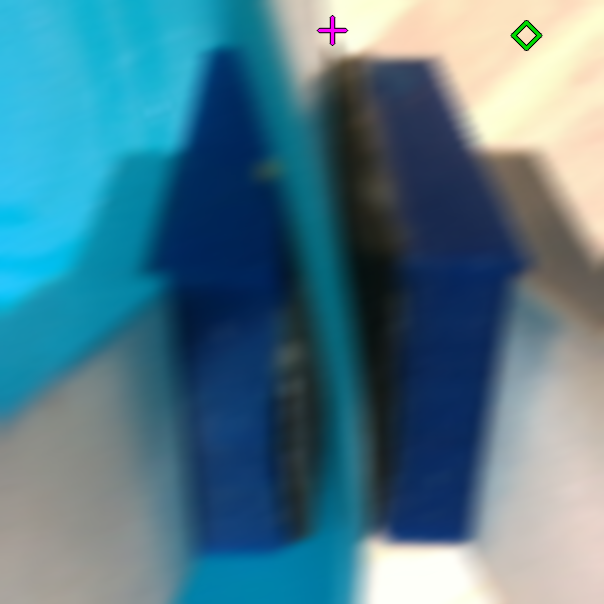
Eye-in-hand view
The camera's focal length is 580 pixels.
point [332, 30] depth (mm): 252
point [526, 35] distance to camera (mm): 262
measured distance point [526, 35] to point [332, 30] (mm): 87
